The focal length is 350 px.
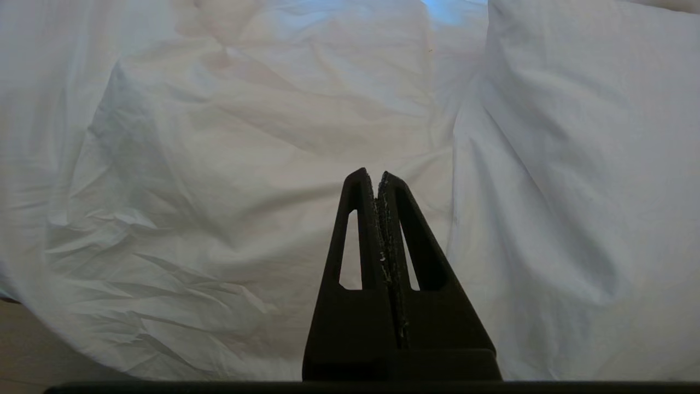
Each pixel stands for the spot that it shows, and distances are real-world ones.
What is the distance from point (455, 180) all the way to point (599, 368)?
0.583 feet

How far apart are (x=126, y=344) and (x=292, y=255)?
26.1 cm

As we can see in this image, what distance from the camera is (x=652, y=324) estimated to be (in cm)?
24.4

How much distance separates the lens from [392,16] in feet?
2.023

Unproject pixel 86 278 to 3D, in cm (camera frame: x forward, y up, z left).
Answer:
(39.4, -9.1, 30.0)

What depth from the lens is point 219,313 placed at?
1.193 feet

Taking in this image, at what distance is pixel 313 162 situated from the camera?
0.337 meters

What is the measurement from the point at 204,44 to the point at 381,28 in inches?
10.59

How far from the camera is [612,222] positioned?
24.6cm

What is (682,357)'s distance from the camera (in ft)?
0.857

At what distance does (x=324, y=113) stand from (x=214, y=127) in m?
0.115

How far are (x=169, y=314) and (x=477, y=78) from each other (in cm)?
44.1

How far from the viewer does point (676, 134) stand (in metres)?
0.259

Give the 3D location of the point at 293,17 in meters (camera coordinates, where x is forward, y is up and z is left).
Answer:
(0.588, 0.300, 0.098)

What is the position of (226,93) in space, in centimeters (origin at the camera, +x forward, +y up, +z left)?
(38.7, 11.5, 13.8)

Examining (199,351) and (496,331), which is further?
(199,351)

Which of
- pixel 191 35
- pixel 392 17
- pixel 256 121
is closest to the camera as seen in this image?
pixel 256 121

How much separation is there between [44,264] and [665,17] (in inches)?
26.84

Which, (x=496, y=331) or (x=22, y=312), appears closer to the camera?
(x=496, y=331)

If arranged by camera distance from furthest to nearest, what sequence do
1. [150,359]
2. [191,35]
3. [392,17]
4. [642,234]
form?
[392,17] → [191,35] → [150,359] → [642,234]

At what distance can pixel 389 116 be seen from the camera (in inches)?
14.72

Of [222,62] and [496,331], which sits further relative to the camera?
[222,62]

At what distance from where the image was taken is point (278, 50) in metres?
0.470
